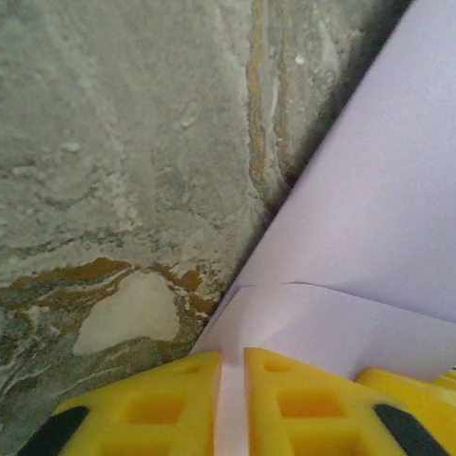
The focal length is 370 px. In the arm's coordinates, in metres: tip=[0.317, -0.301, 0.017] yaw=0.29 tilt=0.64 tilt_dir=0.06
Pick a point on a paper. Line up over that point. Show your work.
Paper: pixel (380, 266)
Where the gripper would land: (228, 368)
Offset right in the picture ≈ 0.044 m
Offset up in the picture ≈ 0.016 m
Picture right, in the arm's axes = (cos(yaw), sin(yaw)) = (cos(0.29), sin(0.29)) = (0.958, 0.286)
Picture up, in the arm's axes = (-sin(yaw), cos(yaw)) = (-0.286, 0.958)
Move = offset right × picture right + offset up × picture up = 0.044 × (0.958, 0.286) + 0.016 × (-0.286, 0.958) = (0.038, 0.028) m
New position = tip + move = (0.317, -0.301) + (0.038, 0.028) = (0.355, -0.273) m
Distance to move = √(0.038² + 0.028²) = 0.047 m
Already lined up (within 0.02 m)? 0.047 ≥ 0.02, so no
